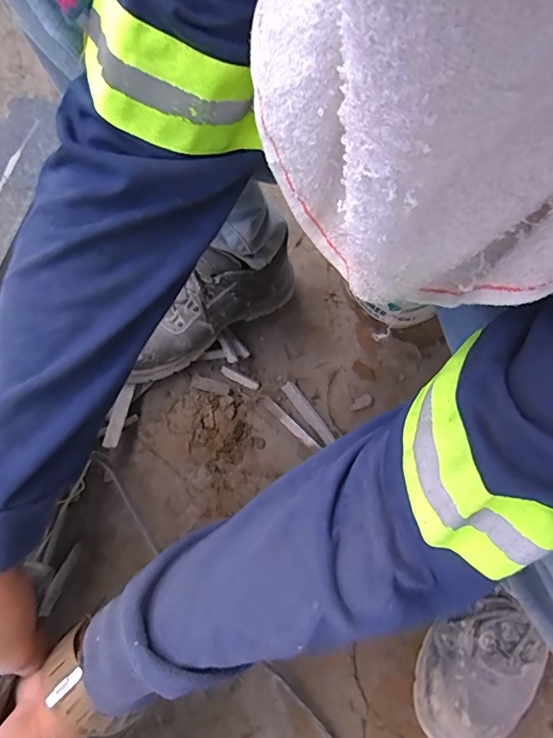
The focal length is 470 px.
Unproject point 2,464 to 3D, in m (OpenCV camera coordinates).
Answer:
(-0.143, 0.050, 0.244)

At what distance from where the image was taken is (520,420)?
18.5cm

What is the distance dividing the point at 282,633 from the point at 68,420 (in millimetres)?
166

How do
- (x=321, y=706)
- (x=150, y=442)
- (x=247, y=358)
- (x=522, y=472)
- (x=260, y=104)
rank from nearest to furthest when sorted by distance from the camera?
(x=522, y=472)
(x=260, y=104)
(x=321, y=706)
(x=150, y=442)
(x=247, y=358)

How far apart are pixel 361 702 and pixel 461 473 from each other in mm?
433

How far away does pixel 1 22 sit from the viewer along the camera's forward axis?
0.91 meters

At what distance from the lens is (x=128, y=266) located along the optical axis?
0.864 feet

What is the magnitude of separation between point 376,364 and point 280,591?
0.46 meters

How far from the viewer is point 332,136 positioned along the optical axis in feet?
0.75

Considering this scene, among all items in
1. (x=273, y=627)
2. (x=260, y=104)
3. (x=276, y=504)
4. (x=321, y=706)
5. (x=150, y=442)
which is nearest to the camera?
(x=260, y=104)

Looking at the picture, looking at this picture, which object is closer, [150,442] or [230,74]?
[230,74]

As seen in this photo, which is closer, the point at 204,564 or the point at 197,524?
the point at 204,564

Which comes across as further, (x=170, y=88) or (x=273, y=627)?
(x=273, y=627)

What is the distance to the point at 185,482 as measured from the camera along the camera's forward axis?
578 mm

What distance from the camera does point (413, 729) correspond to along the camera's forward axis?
0.49 m

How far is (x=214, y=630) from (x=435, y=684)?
33.0cm

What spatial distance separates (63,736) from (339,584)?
7.31 inches

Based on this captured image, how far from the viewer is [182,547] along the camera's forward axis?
30.5cm

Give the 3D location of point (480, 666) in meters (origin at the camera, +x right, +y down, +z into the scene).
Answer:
(0.202, 0.294, 0.461)

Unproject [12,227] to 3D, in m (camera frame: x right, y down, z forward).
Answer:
(-0.255, -0.137, 0.450)

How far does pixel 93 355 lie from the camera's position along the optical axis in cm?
26.1

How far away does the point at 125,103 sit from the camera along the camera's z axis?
23.3cm

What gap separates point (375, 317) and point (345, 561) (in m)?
0.48
